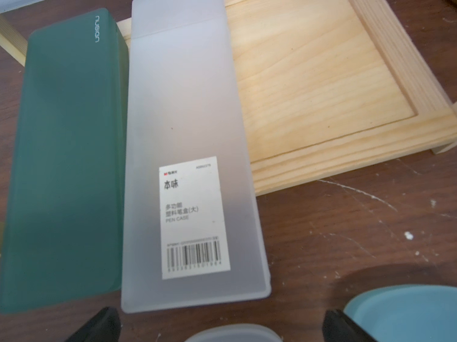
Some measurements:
- which way from the labelled frosted case seen at x=191, y=126 are the jaws in the image, right or left?
- right
- State whether the dark green case seen at x=62, y=173 lies to the right or left of the labelled frosted case seen at x=191, y=126 as seen in the image.
- left
